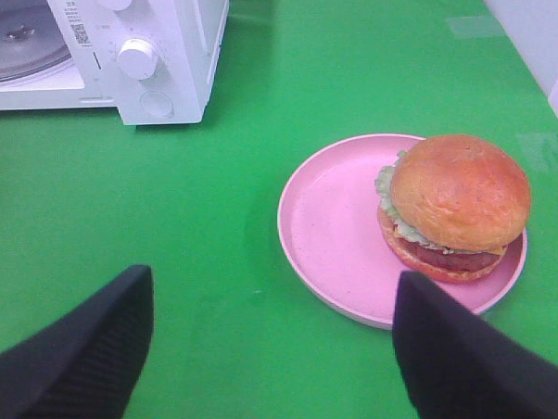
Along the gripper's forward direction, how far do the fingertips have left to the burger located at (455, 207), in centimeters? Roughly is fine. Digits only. 20
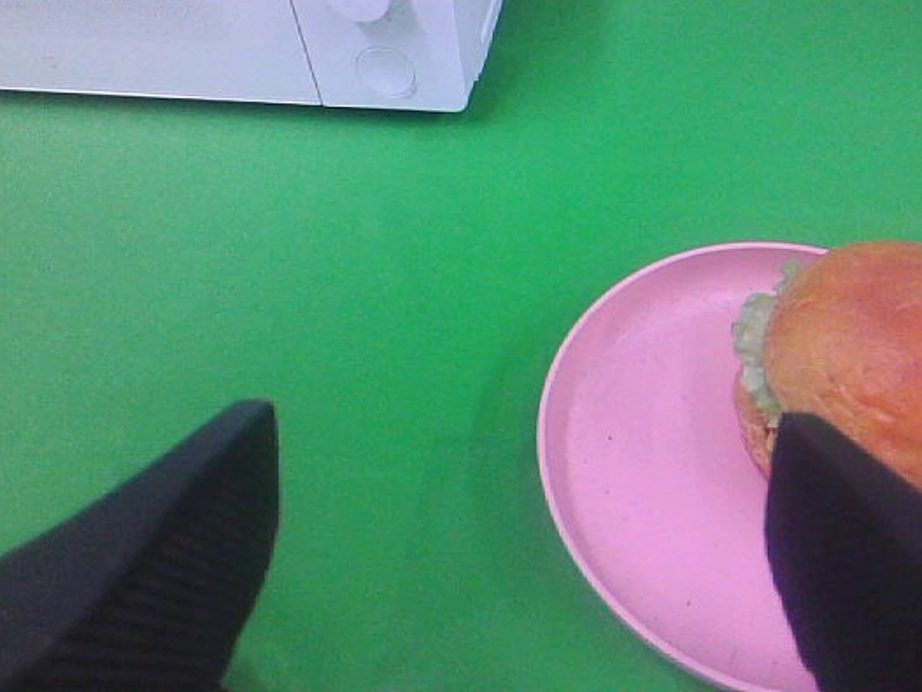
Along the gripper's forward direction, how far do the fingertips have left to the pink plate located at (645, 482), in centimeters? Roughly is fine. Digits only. 21
